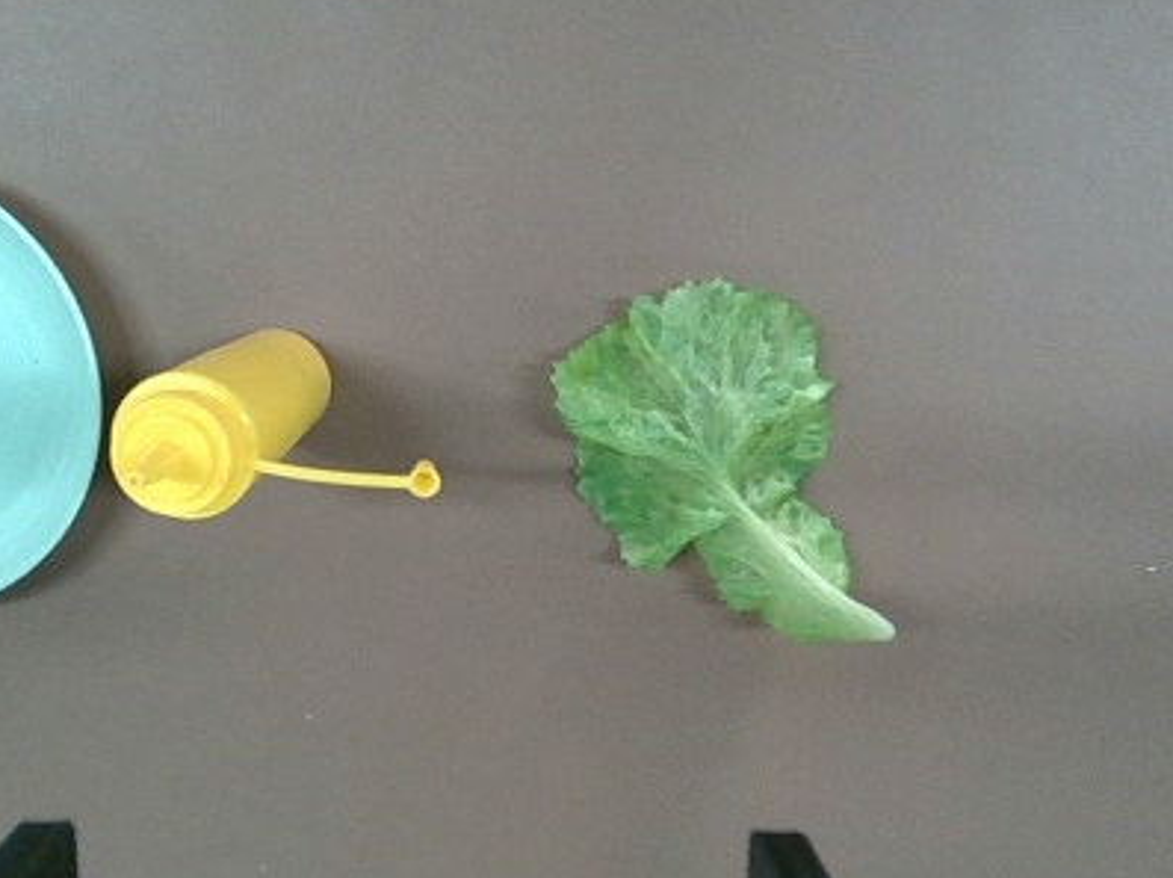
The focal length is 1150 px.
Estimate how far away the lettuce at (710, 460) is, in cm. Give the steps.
True span ≈ 14.2 cm
Endpoints: (667, 290), (749, 614)
Span in pixels = sqrt((749 - 667)^2 + (614 - 290)^2) = 334 px
Distance from the camera = focal length * true span / span in pixels = 1150 * 14.2 / 334 = 48.9 cm
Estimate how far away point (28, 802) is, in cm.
54.9
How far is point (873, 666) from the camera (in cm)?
51.2
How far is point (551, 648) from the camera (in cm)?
51.8
